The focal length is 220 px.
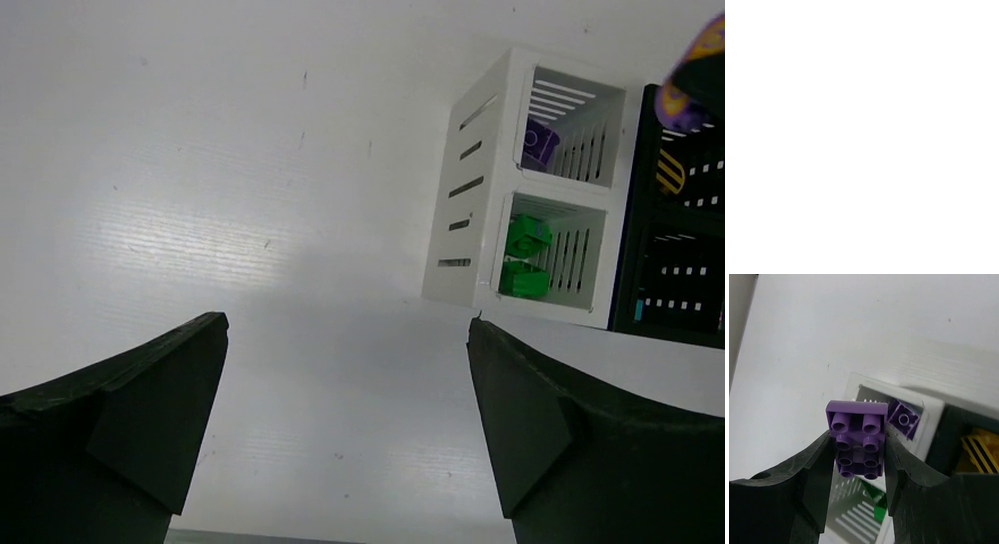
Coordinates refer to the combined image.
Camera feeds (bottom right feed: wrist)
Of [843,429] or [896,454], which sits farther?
[843,429]

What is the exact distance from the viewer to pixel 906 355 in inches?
13.78

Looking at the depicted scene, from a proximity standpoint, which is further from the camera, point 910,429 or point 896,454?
point 910,429

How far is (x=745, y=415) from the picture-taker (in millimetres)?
552

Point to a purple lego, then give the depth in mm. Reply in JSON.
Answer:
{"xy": [855, 417], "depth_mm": 130}

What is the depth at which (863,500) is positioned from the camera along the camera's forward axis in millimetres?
326

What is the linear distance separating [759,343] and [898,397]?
1.489 ft

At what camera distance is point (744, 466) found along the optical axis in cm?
54.5

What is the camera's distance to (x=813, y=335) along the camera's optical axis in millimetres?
449

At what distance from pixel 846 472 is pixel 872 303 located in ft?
1.071

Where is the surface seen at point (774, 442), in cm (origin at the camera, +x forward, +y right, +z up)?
(49.5, -19.8, -7.5)

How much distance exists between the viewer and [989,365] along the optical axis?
0.291m

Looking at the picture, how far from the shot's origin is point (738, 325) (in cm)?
59.8

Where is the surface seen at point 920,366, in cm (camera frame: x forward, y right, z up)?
(33.8, 8.6, 6.5)

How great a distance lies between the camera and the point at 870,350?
0.383 m

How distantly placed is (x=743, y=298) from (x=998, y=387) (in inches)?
25.17

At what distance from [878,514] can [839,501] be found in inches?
2.09

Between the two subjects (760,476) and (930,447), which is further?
(930,447)
